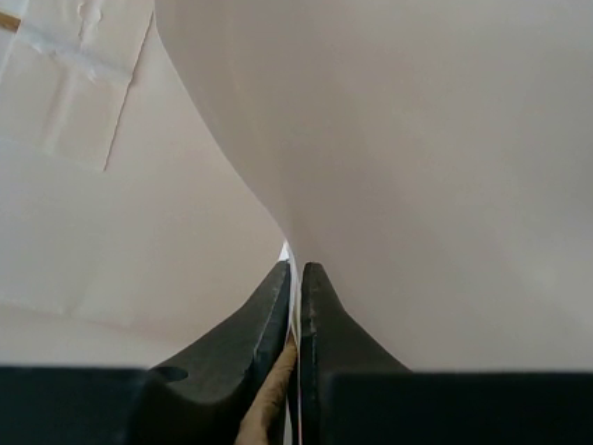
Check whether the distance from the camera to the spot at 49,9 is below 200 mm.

no

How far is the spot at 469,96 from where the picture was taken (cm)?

24.9 cm

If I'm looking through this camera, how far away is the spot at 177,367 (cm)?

8.1 cm

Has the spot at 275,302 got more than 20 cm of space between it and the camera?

no

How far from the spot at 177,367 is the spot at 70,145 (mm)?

481 mm

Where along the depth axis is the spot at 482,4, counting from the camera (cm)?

24.3 cm

